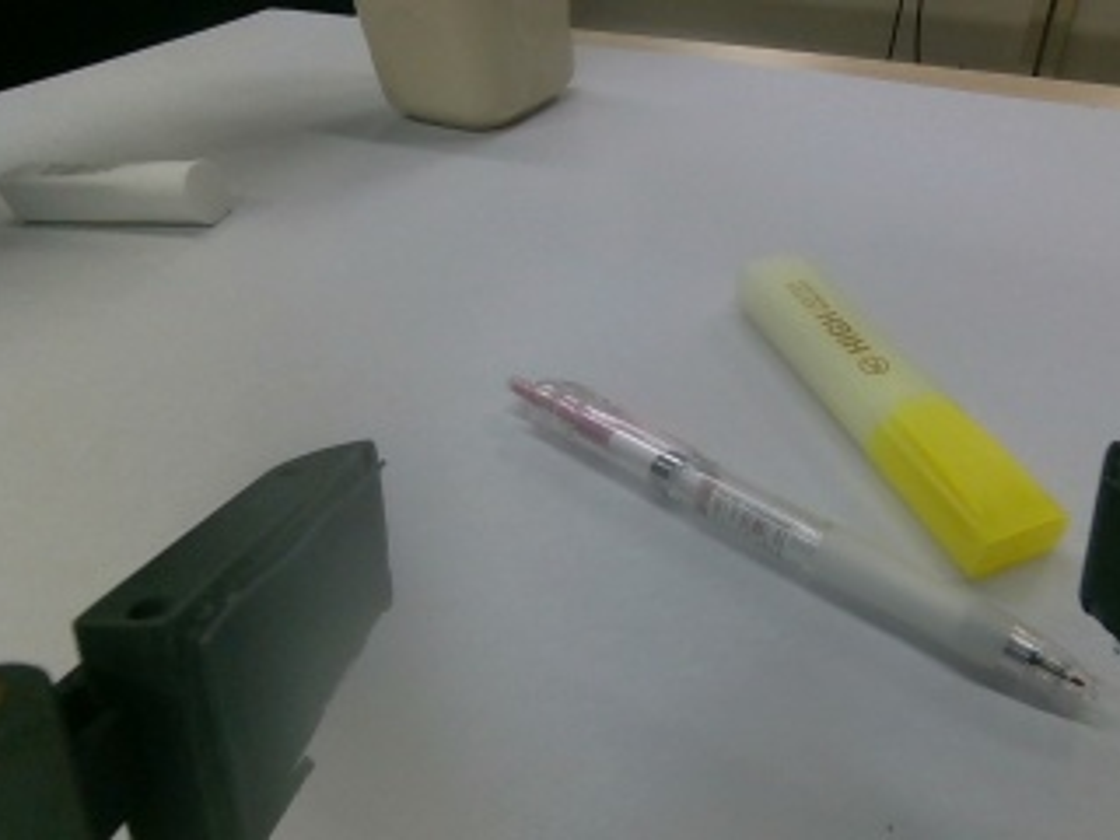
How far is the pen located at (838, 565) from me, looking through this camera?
about 15.4 cm
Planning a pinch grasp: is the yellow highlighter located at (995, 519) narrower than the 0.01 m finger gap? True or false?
false
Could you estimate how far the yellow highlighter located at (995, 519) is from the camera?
about 15.3 cm
